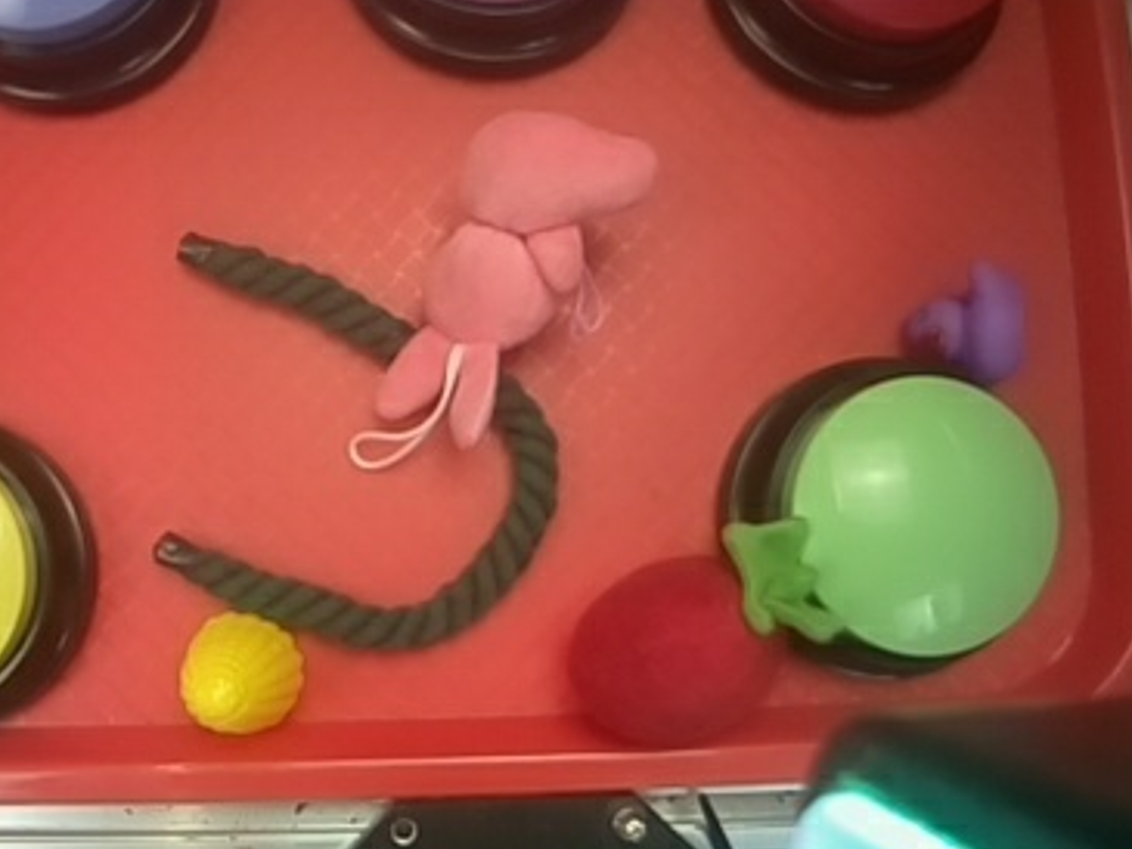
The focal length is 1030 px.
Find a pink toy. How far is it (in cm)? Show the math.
Position in the image: (544, 175)
Opposite edges: (453, 436), (578, 122)
Apparent size = sqrt((578 - 453)**2 + (436 - 122)**2) = 338 px
Real size ~ 8.2 cm
Depth = focal length * real size / apparent size = 1030 * 8.2 / 338 = 25.0 cm
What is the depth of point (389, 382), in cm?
27.1
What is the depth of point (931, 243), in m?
0.294
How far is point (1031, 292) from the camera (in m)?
0.294
